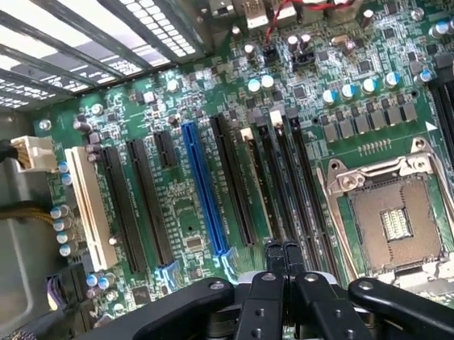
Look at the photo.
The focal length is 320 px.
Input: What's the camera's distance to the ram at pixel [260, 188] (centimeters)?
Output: 21.4 cm.
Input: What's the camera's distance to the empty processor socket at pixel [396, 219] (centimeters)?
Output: 20.7 cm.
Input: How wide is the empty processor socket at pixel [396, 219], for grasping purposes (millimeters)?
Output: 48 mm.
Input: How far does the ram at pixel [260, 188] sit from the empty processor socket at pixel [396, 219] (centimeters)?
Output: 9.1 cm.
